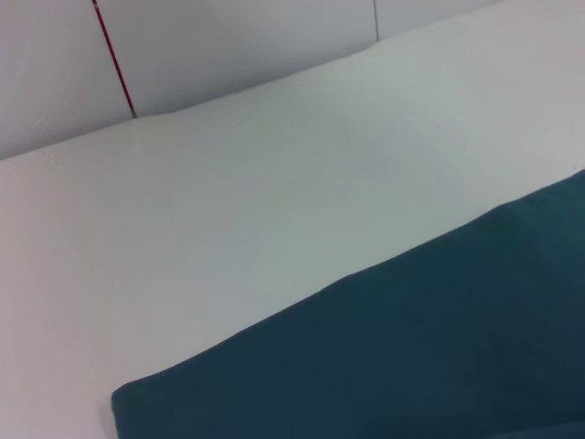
**Question:** The blue shirt at (411,347) nearer to the lens than pixel (128,313)? (Y/N)
**Answer:** Y

**Question:** Pixel (366,175) nearer to the lens than pixel (445,327)? (Y/N)
**Answer:** N

**Question:** Pixel (467,256) nearer to the lens than pixel (17,203)? (Y/N)
**Answer:** Y

**Question:** Pixel (328,271) nearer to the lens than pixel (473,424)? (Y/N)
**Answer:** N

**Question:** How far are pixel (473,424) and the blue shirt at (411,347) from each other?
**Answer:** 62 mm

**Question:** what's the real distance pixel (445,327) to pixel (467,256)
**Answer:** 74 mm

**Question:** What distance is there between pixel (128,313) and pixel (366,175)?
**Answer:** 252 mm

